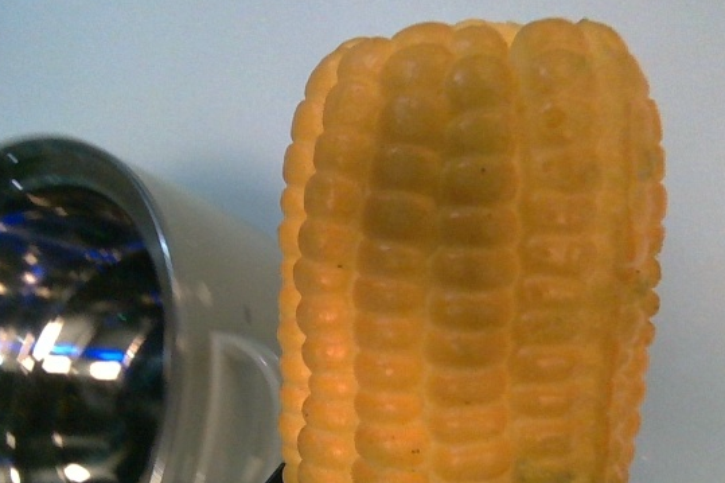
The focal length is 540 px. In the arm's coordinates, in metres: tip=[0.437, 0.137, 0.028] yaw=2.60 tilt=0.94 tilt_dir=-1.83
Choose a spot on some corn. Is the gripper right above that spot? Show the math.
Corn: at (472, 338)
Where the gripper would land: (433, 438)
Gap right in the image ≈ 0.015 m
Gap up in the image ≈ 0.006 m
Image right, in the arm's axes = (cos(yaw), sin(yaw)) = (cos(2.60), sin(2.60)) = (-0.857, 0.516)
Image up, in the arm's axes = (-sin(yaw), cos(yaw)) = (-0.516, -0.857)
Move = gap right × image right + gap up × image up = 0.015 × (-0.857, 0.516) + 0.006 × (-0.516, -0.857) = (-0.016, 0.003) m
New position = tip + move = (0.437, 0.137) + (-0.016, 0.003) = (0.421, 0.140) m
Length of the move = √((-0.016)² + 0.003²) = 0.016 m
Lined up (within 0.02 m)? 0.016 < 0.02, so yes
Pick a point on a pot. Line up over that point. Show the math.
Pot: at (82, 394)
Where the gripper would land: (433, 438)
Gap right in the image ≈ -0.261 m
Gap up in the image ≈ 0.054 m
Image right, in the arm's axes = (cos(yaw), sin(yaw)) = (cos(2.60), sin(2.60)) = (-0.857, 0.516)
Image up, in the arm's axes = (-sin(yaw), cos(yaw)) = (-0.516, -0.857)
Move = gap right × image right + gap up × image up = -0.261 × (-0.857, 0.516) + 0.054 × (-0.516, -0.857) = (0.196, -0.181) m
New position = tip + move = (0.437, 0.137) + (0.196, -0.181) = (0.633, -0.044) m
Length of the move = √(0.196² + (-0.181)²) = 0.267 m
Lined up before the move (within 0.02 m)? 0.267 ≥ 0.02, so no
